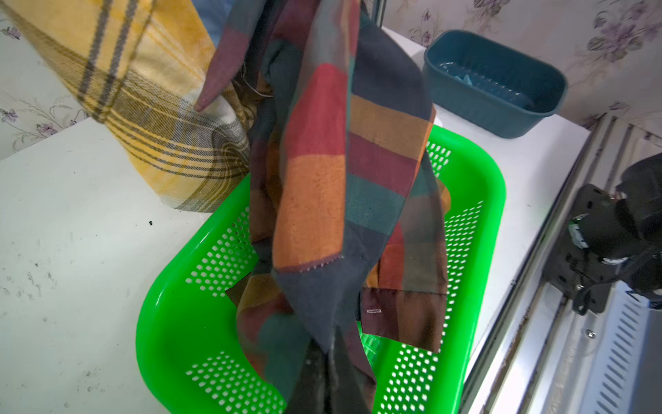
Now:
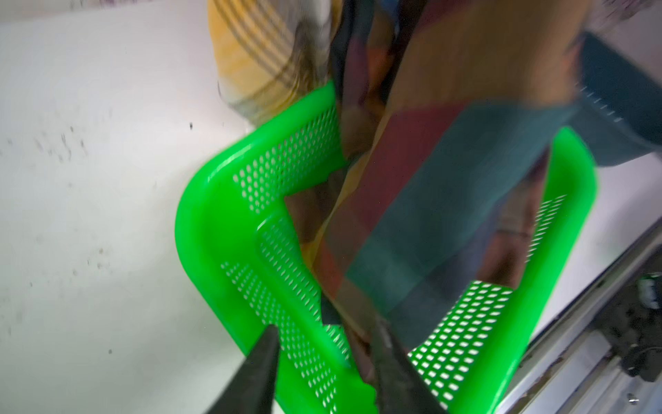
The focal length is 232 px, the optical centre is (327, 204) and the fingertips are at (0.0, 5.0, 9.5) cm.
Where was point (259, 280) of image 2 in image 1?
[236, 361]
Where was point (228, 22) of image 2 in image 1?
[148, 162]
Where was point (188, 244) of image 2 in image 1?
[150, 365]
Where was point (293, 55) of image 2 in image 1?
[216, 158]
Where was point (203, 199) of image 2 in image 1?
[158, 315]
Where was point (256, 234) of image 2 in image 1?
[226, 315]
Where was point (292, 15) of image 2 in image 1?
[203, 135]
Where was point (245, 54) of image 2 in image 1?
[172, 174]
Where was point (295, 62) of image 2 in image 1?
[221, 161]
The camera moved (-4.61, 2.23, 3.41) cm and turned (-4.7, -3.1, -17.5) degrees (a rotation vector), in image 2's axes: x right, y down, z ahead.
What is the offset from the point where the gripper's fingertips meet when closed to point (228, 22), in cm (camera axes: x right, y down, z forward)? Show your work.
Same point in image 1: (148, 162)
Lens distortion: small, but non-square pixels can throw off triangulation
Estimated depth ≈ 14.2 cm
Right of the camera ≈ -6.1 cm
Down from the camera ≈ -10.4 cm
From the fingertips = (right, down, depth) - fingertips = (-6.1, -10.4, 14.2) - (0.0, 5.0, 9.5) = (-6.1, -15.4, 4.7) cm
Would the fingertips close on that exact spot? no
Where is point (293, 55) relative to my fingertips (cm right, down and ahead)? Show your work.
Same point in image 1: (216, 158)
Lens distortion: small, but non-square pixels can throw off triangulation
Estimated depth ≈ 17.1 cm
Right of the camera ≈ -2.5 cm
Down from the camera ≈ -10.3 cm
From the fingertips = (right, down, depth) - fingertips = (-2.5, -10.3, 17.1) - (0.0, 5.0, 9.5) = (-2.5, -15.3, 7.6) cm
Would the fingertips close on that exact spot? no
